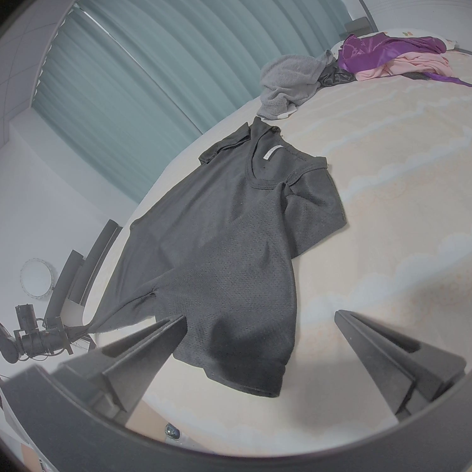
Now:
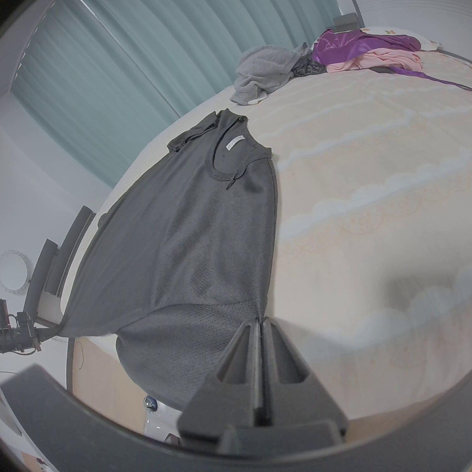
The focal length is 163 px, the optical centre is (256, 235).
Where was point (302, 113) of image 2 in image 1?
[349, 128]
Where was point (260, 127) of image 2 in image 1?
[301, 145]
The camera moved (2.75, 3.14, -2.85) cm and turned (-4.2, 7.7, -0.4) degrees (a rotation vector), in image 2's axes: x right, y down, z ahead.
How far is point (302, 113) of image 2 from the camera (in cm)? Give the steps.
In image 1: (349, 128)
Lens distortion: too large to triangulate
Depth ≈ 19.5 cm
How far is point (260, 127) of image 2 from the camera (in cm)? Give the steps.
In image 1: (301, 145)
Lens distortion: too large to triangulate
Depth ≈ 22.0 cm
